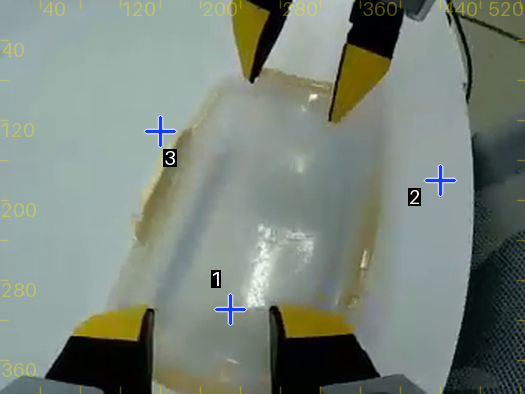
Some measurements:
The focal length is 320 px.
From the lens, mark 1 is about 20.9 centimeters away.
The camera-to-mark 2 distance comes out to 24.2 centimeters.
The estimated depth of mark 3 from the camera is 26.3 centimeters.
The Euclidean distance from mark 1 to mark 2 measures 19.4 centimeters.
